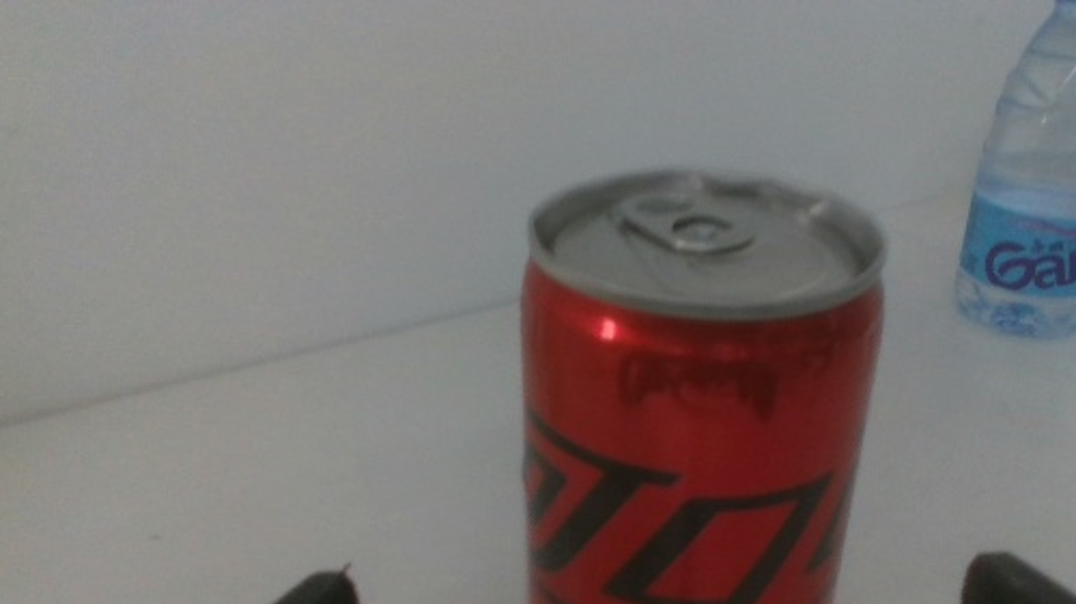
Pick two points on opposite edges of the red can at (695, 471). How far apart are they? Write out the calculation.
Actual size: about 6.1 cm
Endpoints: (526, 471), (855, 471)
Apparent size = 855 - 526 = 329 px
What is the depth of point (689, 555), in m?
0.168
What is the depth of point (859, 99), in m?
0.567
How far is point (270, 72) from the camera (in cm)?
37.6
